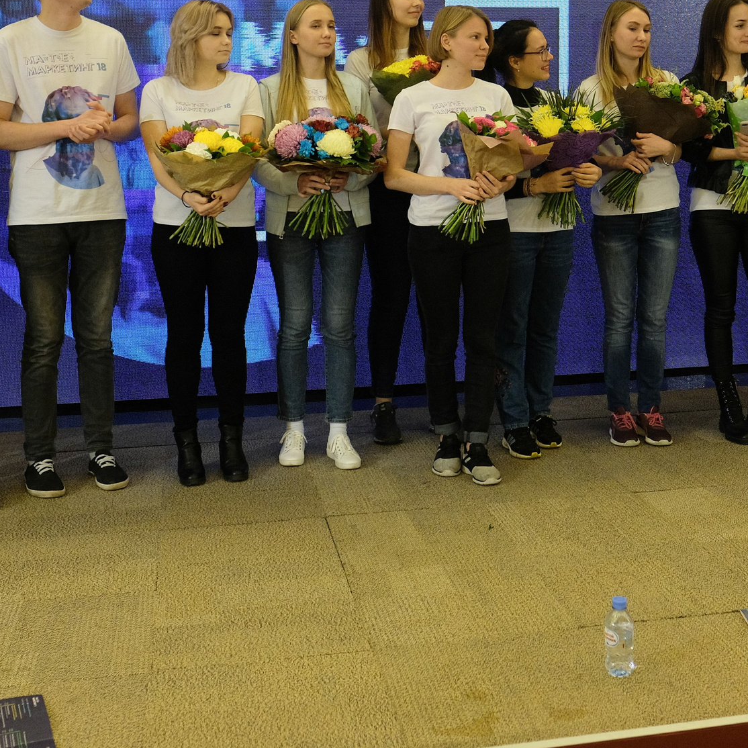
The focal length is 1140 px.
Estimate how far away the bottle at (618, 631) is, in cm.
250.6
